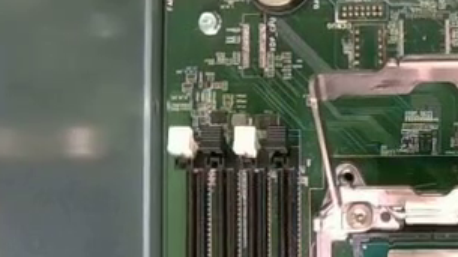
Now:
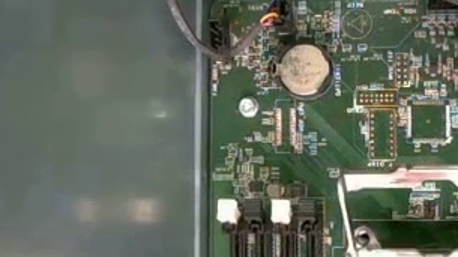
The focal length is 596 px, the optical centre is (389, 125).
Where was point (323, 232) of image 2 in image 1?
[298, 170]
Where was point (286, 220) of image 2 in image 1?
[251, 151]
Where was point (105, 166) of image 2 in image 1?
[8, 57]
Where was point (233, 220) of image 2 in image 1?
[189, 152]
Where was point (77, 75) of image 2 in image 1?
out of view
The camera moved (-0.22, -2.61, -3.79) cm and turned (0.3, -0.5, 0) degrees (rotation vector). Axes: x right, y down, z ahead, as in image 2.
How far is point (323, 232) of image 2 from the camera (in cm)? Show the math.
In image 1: (298, 170)
Lens distortion: small
With the camera's turn undone = (298, 170) rotated by (-0.3, 0.5, 0) degrees = (303, 173)
Shift in y = 173 - 232 = -59 px
Pixels from centre = 173 - 125 = 48 px
Depth = (focal length * move down - pixels from centre * move ahead) / shift = (596 * (-2.61) - 48 * (-3.79)) / (-59) = (-1555.56 - (-181.92)) / (-59) = -1373.64 / (-59) = 23.3 cm
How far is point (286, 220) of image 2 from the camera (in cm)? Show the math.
In image 1: (251, 151)
Lens distortion: small
With the camera's turn undone = (251, 151) rotated by (-0.3, 0.5, 0) degrees = (256, 154)
Shift in y = 154 - 220 = -66 px
Pixels from centre = 154 - 125 = 29 px
Depth = (focal length * move down - pixels from centre * move ahead) / shift = (596 * (-2.61) - 29 * (-3.79)) / (-66) = (-1555.56 - (-109.91)) / (-66) = -1445.65 / (-66) = 21.9 cm
